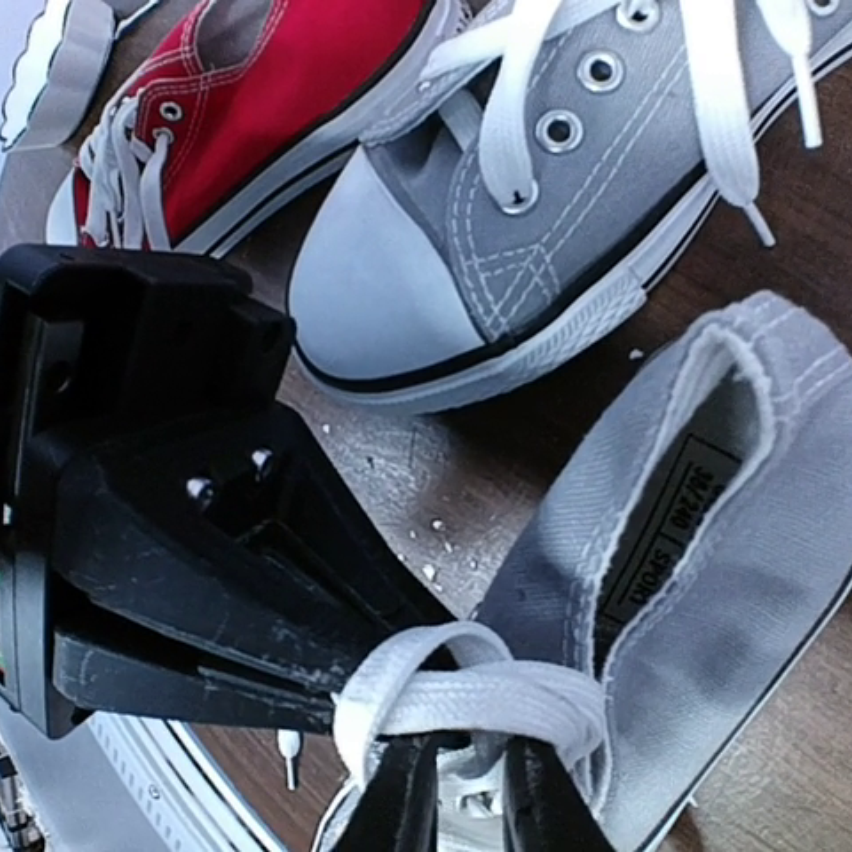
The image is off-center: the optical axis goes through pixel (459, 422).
**Question:** Give me the signed offset of the grey sneaker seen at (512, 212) from the camera along each of the axes x forward, y left, z up, in centimetres.
**Answer:** 11.9, -1.1, 4.3

